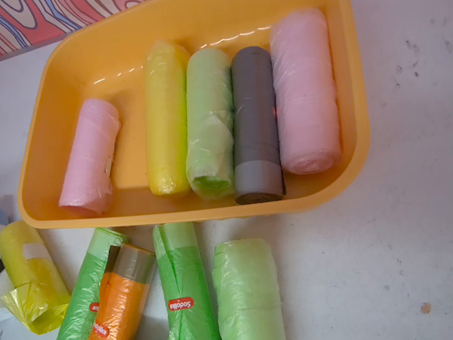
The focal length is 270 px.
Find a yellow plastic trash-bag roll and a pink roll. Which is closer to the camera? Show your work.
Yellow plastic trash-bag roll: pixel (37, 301), depth ≈ 30.2 cm
Pink roll: pixel (305, 91), depth ≈ 24.2 cm
Comparison: 24.2 < 30.2
Closer to the camera: pink roll
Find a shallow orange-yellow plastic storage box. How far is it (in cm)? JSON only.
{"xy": [222, 12], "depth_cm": 31.6}
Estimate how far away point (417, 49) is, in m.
0.261
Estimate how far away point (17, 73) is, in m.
0.533
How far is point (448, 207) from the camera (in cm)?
21.9
